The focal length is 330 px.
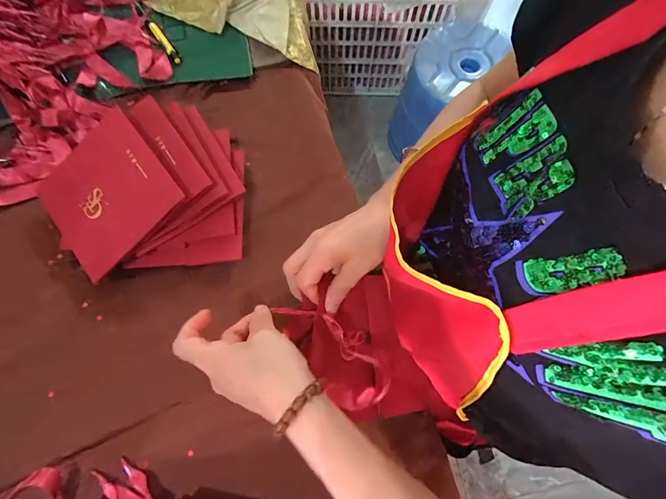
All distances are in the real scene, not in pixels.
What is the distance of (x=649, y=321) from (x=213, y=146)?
1.316ft

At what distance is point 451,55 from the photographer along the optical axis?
2.575 ft

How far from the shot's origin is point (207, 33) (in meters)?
0.466

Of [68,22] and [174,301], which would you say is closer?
[174,301]

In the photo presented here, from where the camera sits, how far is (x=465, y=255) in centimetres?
23.7

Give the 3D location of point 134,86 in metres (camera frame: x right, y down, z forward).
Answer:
(-0.256, -0.210, 0.429)

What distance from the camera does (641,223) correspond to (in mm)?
148

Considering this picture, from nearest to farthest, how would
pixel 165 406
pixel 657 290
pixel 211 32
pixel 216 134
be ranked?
pixel 657 290, pixel 165 406, pixel 216 134, pixel 211 32

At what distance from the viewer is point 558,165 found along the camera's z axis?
177 millimetres

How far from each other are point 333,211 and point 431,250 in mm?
166

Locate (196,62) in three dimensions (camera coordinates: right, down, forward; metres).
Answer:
(-0.185, -0.255, 0.452)

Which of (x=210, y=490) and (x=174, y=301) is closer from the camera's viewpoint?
(x=210, y=490)

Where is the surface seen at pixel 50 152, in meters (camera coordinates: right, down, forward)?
(-0.344, -0.119, 0.406)

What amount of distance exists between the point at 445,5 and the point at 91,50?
76.6 cm

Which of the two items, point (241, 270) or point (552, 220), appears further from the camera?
point (241, 270)

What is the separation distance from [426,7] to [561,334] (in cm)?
90.5

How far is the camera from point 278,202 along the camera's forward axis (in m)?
0.413

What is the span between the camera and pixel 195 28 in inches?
18.72

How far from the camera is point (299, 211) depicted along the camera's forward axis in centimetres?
41.9

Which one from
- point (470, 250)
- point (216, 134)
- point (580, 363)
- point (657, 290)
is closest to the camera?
point (657, 290)

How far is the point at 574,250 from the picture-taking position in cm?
17.2

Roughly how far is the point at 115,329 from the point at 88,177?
0.169 metres

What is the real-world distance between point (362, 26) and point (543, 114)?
0.839 meters
